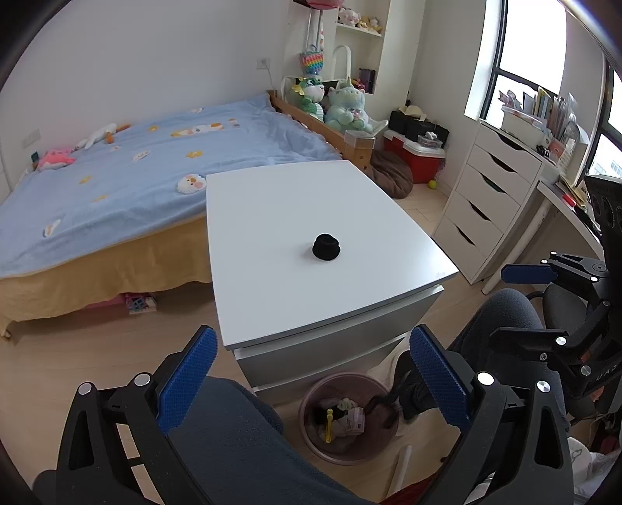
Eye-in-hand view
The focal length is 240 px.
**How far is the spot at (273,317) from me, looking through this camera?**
approximately 9.9 inches

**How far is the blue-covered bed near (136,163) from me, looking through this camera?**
approximately 26.6 inches

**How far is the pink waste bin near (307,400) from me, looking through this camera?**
approximately 16.8 inches

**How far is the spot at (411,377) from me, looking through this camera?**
approximately 23.9 inches

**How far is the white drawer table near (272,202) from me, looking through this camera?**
approximately 15.7 inches

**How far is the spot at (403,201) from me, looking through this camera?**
approximately 55.4 inches

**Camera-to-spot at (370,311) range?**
approximately 12.5 inches

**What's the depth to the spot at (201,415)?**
approximately 6.0 inches

